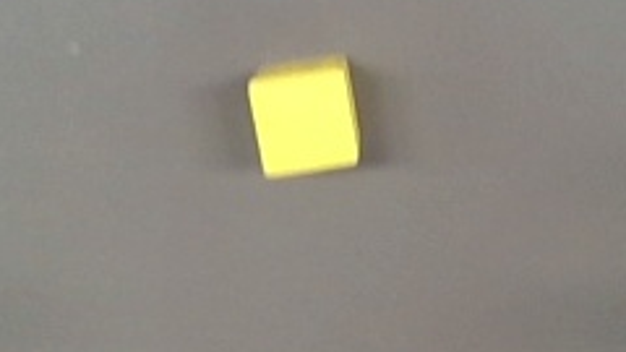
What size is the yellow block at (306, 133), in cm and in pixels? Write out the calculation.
Physical size ≈ 5.9 cm
Opposite edges: (296, 61), (313, 174)
Apparent size = sqrt((313 - 296)^2 + (174 - 61)^2) = 114 px
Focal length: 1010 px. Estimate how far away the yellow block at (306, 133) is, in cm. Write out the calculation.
Depth = focal length * physical size / apparent size = 1010 * 5.9 / 114 = 52.3 cm
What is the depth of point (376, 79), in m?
0.56
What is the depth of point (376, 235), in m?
0.58
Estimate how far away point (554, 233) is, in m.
0.57
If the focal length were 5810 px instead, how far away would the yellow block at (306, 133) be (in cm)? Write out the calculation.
Depth = focal length * physical size / apparent size = 5810 * 5.9 / 114 = 300.7 cm
